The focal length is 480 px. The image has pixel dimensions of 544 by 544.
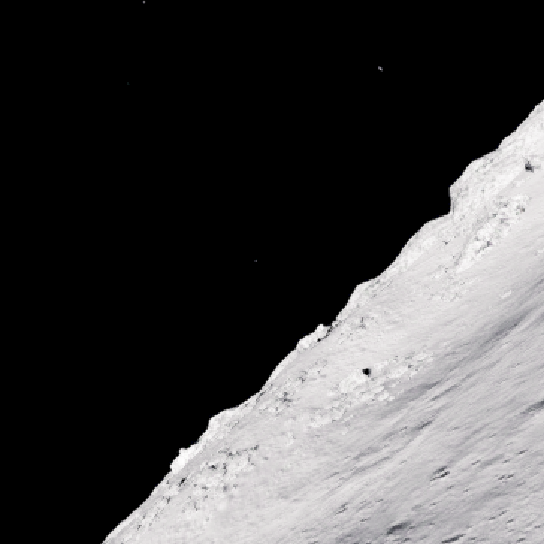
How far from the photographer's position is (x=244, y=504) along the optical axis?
107 feet

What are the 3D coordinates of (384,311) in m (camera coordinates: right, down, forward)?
(12.33, 4.47, 51.64)

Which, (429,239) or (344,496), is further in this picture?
(429,239)

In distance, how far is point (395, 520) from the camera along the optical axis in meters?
16.6

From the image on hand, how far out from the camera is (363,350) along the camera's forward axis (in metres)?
45.7

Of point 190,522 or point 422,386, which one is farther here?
point 190,522

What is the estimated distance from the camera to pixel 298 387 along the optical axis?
1859 inches

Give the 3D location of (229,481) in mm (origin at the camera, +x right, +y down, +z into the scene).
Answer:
(-3332, 16832, 37492)

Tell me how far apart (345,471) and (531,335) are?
12.5m

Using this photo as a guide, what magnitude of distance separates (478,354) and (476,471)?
13640 mm

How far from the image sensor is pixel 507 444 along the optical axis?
15659mm

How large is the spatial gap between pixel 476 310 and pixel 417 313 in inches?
328

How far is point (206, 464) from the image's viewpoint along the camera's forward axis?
4484 cm

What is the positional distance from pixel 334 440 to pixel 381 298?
1091 inches

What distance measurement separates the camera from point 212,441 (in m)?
53.5

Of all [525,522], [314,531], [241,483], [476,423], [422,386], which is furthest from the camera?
[241,483]

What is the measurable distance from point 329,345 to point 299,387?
7.80 metres

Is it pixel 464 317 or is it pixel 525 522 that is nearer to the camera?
pixel 525 522

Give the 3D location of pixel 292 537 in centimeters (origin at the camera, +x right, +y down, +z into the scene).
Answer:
(107, 1362, 2391)

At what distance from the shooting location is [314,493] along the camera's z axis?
2719 cm

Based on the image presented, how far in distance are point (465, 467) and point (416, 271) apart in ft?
144

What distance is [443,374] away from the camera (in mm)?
30060

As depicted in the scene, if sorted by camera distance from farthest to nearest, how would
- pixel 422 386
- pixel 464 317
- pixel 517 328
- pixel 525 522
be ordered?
1. pixel 464 317
2. pixel 422 386
3. pixel 517 328
4. pixel 525 522
